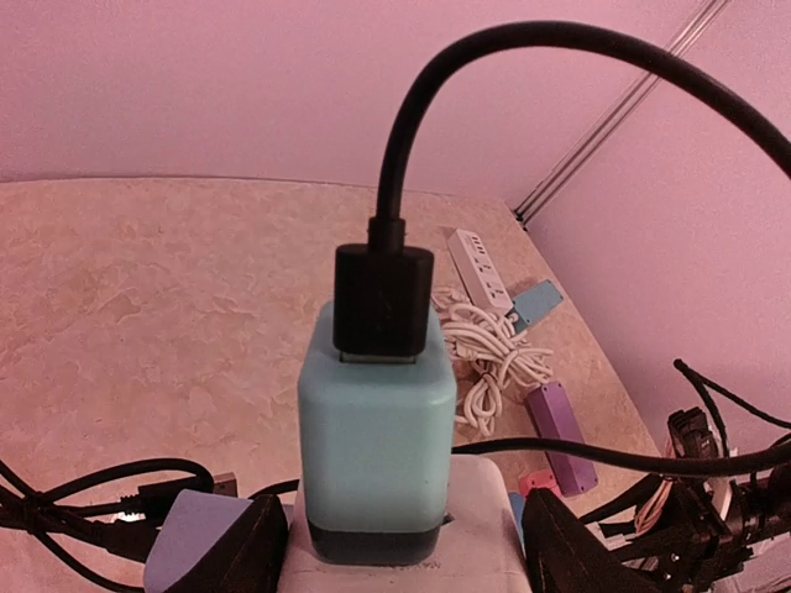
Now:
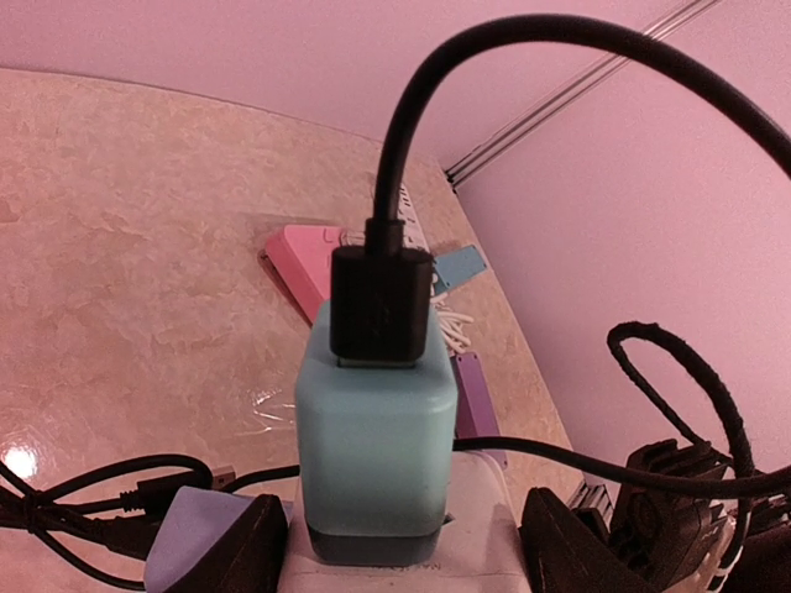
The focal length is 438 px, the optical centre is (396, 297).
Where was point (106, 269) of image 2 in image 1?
[225, 346]
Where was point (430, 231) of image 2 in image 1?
[506, 272]
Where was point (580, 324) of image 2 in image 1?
[659, 339]
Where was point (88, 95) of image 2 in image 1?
[180, 194]
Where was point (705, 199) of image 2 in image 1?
[758, 198]
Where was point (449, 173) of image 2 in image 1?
[517, 212]
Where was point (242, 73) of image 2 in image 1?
[314, 155]
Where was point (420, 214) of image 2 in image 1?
[495, 257]
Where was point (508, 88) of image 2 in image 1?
[557, 124]
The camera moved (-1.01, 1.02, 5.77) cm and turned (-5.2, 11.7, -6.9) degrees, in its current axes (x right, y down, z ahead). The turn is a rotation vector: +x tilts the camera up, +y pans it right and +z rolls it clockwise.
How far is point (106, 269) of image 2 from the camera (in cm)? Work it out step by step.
In image 1: (225, 346)
Lens distortion: too large to triangulate
Estimated depth: about 30.9 cm
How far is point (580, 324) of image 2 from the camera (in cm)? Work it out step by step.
In image 1: (659, 339)
Lens distortion: too large to triangulate
Estimated depth: about 79.2 cm
